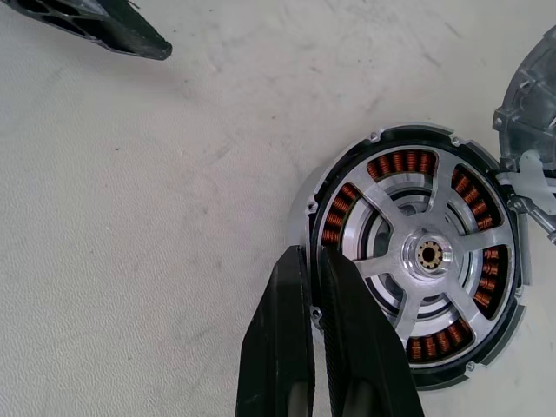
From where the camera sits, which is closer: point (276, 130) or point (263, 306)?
point (263, 306)

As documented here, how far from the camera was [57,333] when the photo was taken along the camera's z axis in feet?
0.379

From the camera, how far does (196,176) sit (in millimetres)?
134

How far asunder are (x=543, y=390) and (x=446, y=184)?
11.6 cm

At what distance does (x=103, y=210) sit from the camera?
0.410ft

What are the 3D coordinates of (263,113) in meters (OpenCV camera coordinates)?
(-0.004, -0.039, 0.144)

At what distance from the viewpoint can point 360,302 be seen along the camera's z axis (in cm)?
7.3

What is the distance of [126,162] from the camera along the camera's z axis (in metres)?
0.129

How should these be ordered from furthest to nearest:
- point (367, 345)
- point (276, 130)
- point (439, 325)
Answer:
point (276, 130) > point (439, 325) > point (367, 345)

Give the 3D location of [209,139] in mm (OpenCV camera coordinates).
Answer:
(-25, -27, 137)

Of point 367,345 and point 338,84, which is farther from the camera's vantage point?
point 338,84

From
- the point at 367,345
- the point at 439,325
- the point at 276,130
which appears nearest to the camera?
the point at 367,345

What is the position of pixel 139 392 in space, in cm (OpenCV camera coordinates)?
(-4.6, 6.4, 11.8)

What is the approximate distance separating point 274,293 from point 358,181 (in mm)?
49

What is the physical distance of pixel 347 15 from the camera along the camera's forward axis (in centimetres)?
16.2

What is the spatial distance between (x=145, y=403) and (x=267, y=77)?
0.436 feet

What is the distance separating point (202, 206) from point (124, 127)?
4.2 cm

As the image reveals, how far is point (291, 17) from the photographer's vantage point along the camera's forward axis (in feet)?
0.506

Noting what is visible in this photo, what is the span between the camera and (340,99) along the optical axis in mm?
154

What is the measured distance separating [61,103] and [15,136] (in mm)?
19

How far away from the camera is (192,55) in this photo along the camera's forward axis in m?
0.140

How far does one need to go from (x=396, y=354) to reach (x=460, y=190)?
0.240ft

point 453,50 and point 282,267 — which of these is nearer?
point 282,267
